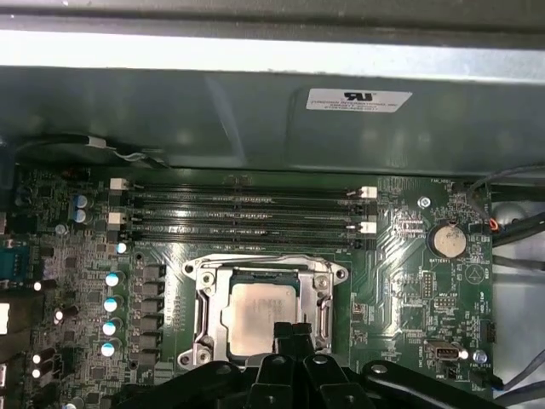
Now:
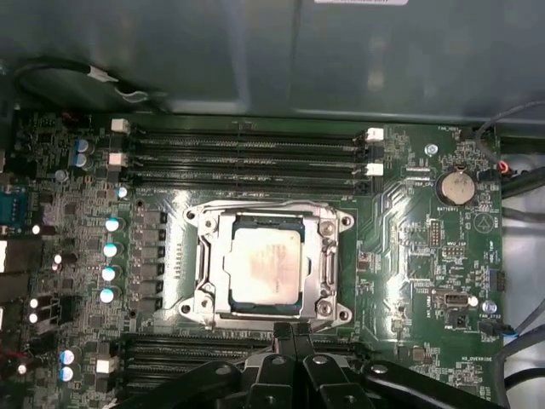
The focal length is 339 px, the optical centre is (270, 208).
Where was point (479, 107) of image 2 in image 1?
[470, 166]
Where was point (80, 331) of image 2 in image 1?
[82, 382]
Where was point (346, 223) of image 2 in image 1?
[340, 276]
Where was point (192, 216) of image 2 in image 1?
[191, 269]
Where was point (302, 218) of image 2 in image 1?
[298, 272]
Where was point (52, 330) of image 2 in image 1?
[54, 382]
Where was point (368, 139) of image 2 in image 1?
[362, 196]
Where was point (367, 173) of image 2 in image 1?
[361, 230]
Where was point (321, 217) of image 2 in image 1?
[316, 271]
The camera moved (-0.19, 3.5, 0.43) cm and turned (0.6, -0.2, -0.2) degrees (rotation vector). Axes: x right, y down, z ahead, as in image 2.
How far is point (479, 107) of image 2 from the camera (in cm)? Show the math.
In image 1: (470, 166)
Lens distortion: small
Corrected for the turn = (470, 166) rotated by (-0.6, 0.2, 0.2) degrees = (471, 170)
Shift in y = 170 - 107 = 63 px
Pixels from centre = 170 - 208 = -38 px
Depth = (focal length × move down - pixels from centre × move ahead) / shift = (339 × 3.5 - (-38) × 0.43) / 63 = (1186.5 - (-16.34)) / 63 = 1202.84 / 63 = 19.1 cm
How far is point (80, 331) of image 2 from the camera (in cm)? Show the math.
In image 1: (82, 382)
Lens distortion: small
Corrected for the turn = (82, 382) rotated by (-0.6, 0.2, 0.2) degrees = (82, 386)
Shift in y = 386 - 331 = 55 px
Pixels from centre = 386 - 208 = 178 px
Depth = (focal length × move down - pixels from centre × move ahead) / shift = (339 × 3.5 - 178 × 0.43) / 55 = (1186.5 - 76.54) / 55 = 1109.96 / 55 = 20.2 cm
